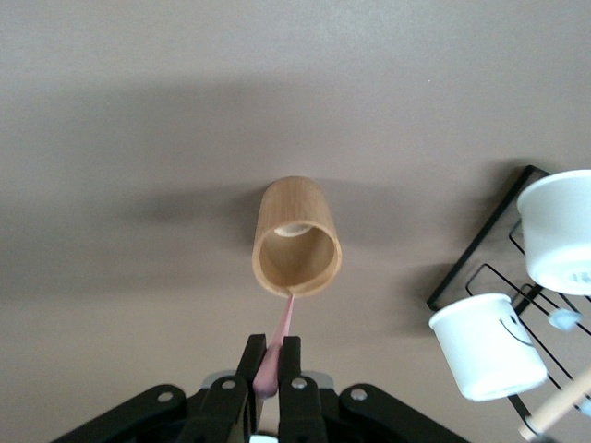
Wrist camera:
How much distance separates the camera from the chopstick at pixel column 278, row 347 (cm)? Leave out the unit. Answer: 15.3
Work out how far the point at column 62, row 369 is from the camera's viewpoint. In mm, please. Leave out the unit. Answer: 546
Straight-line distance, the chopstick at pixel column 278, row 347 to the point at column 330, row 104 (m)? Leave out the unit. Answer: 0.293
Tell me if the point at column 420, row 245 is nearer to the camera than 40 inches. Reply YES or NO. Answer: YES.
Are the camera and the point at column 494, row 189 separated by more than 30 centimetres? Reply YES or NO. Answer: YES.
